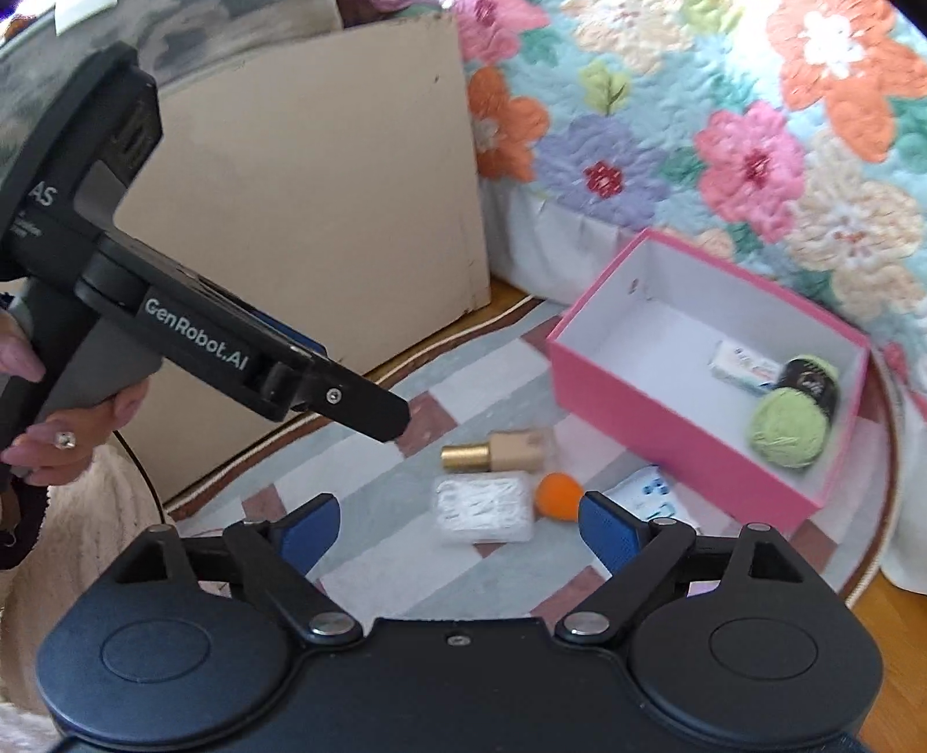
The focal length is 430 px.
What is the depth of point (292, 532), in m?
0.094
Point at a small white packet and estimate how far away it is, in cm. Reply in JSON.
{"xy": [745, 365], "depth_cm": 39.2}
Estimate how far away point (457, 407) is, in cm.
46.5
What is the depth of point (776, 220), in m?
0.312
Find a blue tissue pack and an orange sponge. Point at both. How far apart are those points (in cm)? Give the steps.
Blue tissue pack: pixel (649, 499), depth ≈ 35.0 cm
Orange sponge: pixel (558, 494), depth ≈ 35.5 cm
Offset in the image plane ≈ 8.5 cm
Depth offset = 35.5 − 35.0 = 0.5 cm
Straight-line distance = √(offset in the image plane² + depth offset²) = √(8.5² + 0.5²) = 8.5 cm
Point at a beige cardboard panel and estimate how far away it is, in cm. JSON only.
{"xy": [325, 232], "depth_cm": 37.5}
